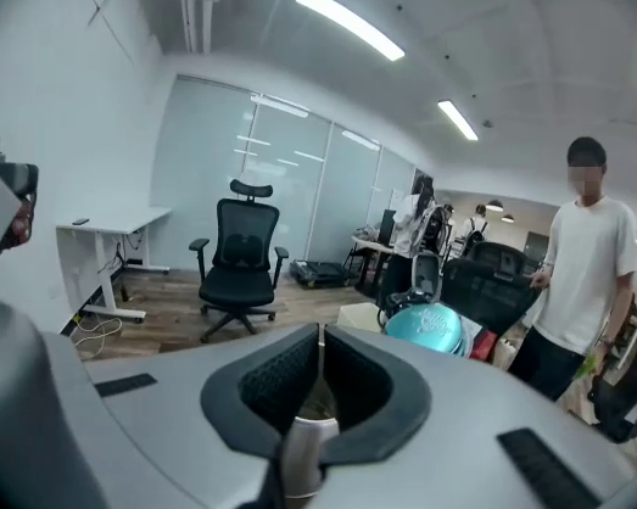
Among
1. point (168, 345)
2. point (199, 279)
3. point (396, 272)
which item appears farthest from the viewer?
point (199, 279)

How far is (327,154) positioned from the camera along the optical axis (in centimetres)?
253.3

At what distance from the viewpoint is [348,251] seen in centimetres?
330.4

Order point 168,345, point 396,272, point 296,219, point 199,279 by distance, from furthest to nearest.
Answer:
point 296,219
point 199,279
point 396,272
point 168,345

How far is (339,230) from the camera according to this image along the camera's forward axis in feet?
10.104

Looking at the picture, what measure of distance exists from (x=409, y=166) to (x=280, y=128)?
2.788m

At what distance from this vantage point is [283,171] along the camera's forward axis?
2.355 meters

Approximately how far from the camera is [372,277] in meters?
3.097

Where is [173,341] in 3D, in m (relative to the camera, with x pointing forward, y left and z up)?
(1.163, 1.108, -0.689)

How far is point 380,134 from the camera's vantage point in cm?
282.9

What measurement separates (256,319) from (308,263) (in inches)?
52.59

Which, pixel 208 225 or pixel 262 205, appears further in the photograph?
pixel 208 225

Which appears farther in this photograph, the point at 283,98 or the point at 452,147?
the point at 452,147

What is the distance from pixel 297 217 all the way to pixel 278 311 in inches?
54.45

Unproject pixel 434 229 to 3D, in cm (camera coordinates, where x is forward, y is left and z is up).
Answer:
(149.3, -105.0, 21.2)

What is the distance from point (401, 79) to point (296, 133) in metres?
2.223

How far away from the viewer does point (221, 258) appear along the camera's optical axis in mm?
1511

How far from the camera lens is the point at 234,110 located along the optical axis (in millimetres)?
1800

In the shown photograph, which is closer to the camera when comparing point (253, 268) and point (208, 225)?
point (253, 268)

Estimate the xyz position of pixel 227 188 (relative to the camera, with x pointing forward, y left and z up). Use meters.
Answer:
(2.117, 1.165, 0.822)

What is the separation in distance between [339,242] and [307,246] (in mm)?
592

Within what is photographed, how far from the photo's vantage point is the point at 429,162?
366.3cm

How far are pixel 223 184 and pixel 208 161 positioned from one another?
341 millimetres
